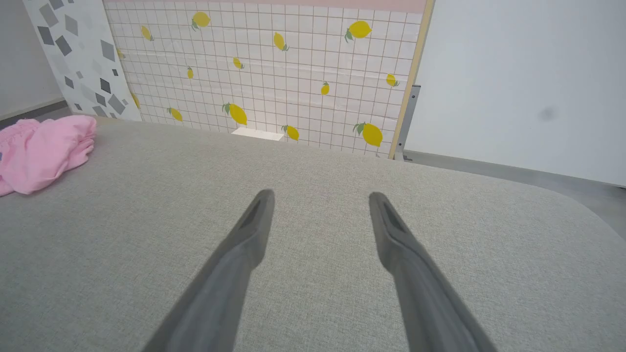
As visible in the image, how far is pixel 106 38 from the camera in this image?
40.07 inches

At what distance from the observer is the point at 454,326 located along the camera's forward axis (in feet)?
0.179

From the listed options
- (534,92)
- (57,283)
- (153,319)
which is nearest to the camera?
(153,319)

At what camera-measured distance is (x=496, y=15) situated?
80.0cm

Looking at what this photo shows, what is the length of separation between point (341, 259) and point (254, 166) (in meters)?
0.223

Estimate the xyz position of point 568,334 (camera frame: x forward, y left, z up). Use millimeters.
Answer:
(211, -241, -150)

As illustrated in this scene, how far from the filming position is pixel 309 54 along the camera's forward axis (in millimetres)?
858

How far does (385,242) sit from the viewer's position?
0.279 ft

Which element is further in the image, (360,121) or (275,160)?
(360,121)

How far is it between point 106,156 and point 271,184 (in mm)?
310

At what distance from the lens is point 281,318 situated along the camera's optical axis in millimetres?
216

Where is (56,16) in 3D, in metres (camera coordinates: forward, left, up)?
(1.014, 1.176, 0.731)

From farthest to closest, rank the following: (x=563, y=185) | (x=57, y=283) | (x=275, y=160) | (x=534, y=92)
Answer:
(x=563, y=185) → (x=534, y=92) → (x=275, y=160) → (x=57, y=283)

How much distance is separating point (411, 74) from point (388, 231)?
2.843 feet

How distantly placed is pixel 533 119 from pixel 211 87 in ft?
4.372

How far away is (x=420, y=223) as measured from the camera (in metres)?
0.317

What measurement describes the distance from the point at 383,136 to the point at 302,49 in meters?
0.441

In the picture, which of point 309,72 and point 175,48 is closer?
point 309,72

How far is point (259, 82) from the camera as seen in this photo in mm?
958

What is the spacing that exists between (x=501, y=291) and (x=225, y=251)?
11.65 inches

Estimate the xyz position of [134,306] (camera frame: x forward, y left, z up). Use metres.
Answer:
(0.219, 0.167, -0.123)

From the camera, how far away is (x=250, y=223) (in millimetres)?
89
